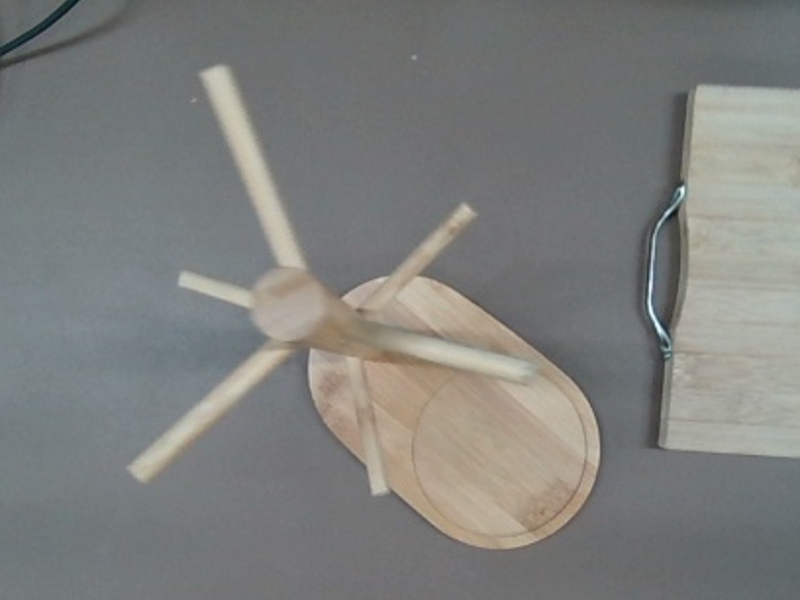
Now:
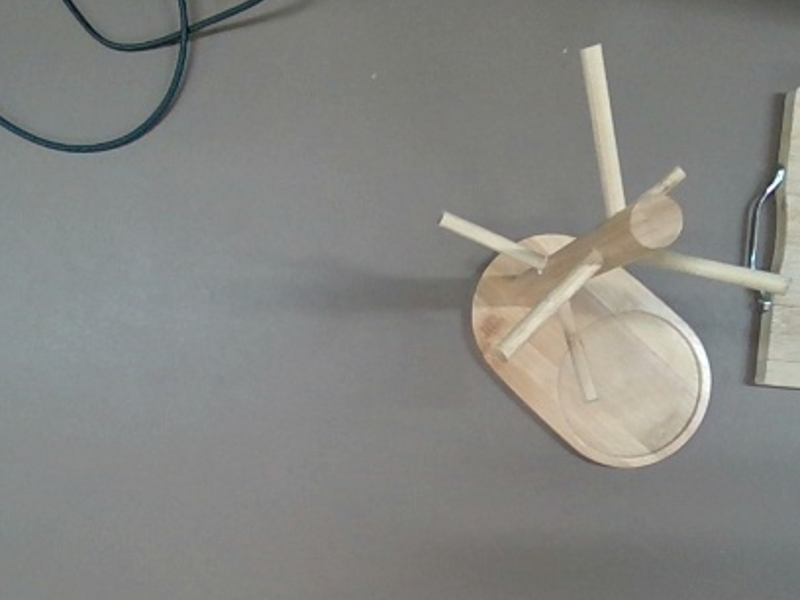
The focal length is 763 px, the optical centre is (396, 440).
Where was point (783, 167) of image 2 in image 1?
[684, 184]
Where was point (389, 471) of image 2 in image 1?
[225, 550]
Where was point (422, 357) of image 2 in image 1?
[258, 420]
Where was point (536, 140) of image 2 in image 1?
[382, 164]
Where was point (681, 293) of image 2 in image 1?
[563, 339]
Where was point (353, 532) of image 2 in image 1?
out of view
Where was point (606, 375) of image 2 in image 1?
[471, 439]
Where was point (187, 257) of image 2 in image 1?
out of view
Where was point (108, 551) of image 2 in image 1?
out of view
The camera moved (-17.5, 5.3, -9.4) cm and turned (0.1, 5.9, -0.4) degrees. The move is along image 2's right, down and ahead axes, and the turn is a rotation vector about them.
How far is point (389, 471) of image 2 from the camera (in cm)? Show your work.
In image 1: (225, 550)
Lens distortion: small
Corrected for the turn = (225, 550) rotated by (-0.1, -5.9, 0.4) degrees = (139, 553)
Disparity in x = 139 - 389 = -250 px
Pixels from centre = 139 - 396 = -257 px
Depth = (focal length · move right - pixels from centre · move ahead) / disparity = (763 · (-17.5) - (-257) · (-9.4)) / (-250) = (-13352.5 - 2415.8) / (-250) = -15768.3 / (-250) = 63.1 cm
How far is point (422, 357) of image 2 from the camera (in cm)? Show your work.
In image 1: (258, 420)
Lens distortion: small
Corrected for the turn = (258, 420) rotated by (-0.1, -5.9, 0.4) degrees = (175, 420)
Disparity in x = 175 - 422 = -247 px
Pixels from centre = 175 - 396 = -221 px
Depth = (focal length · move right - pixels from centre · move ahead) / disparity = (763 · (-17.5) - (-221) · (-9.4)) / (-247) = (-13352.5 - 2077.4) / (-247) = -15429.9 / (-247) = 62.5 cm
